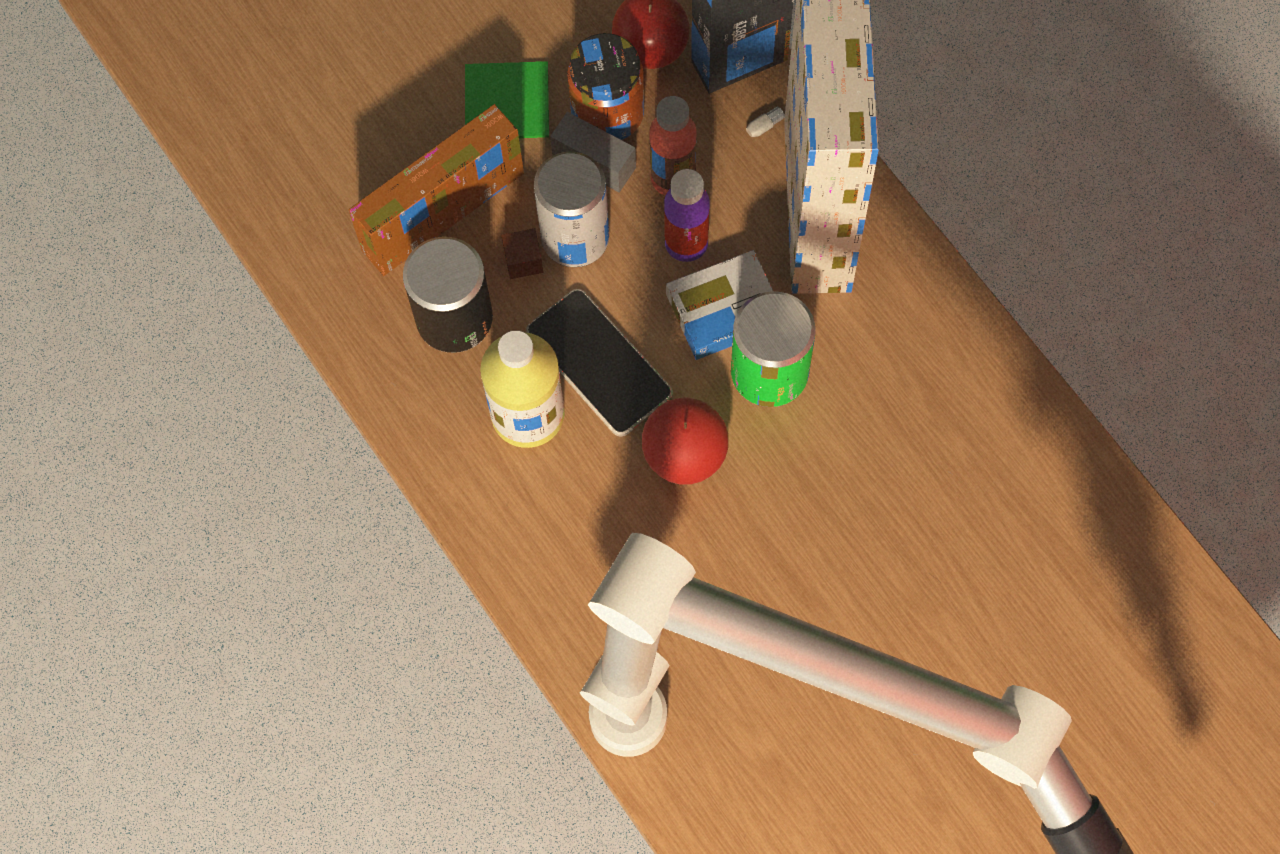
**How long would a straight line from the cube near <522, 253> to the spot at pixel <670, 58> be (centimetres)? Digits only.**
25

**How far apart are the spot at pixel <148, 57> and the box near <715, 301> in real space, point to point (centimetres)? Digits only.**
63

**Need depth of the can near <572, 208> from the camera. Use centimetres. Digits only.**
198

**If I'm looking through this camera, how far away is the box near <715, 301> (centimetres)? Digits only.**
205

**How far back from the lens is the tile near <510, 94> (centimetres)? Digits only.**
215

**Looking at this photo, is the cube near <522, 253> or the spot at pixel <400, 725> farther from where the picture was taken?**
spot at pixel <400, 725>

**The spot at pixel <439, 259> — depth (centimetres)? Digits only.**
197

**Please report the distance between the lens and the spot at pixel <148, 57>. Use centimetres. Digits only.**
218

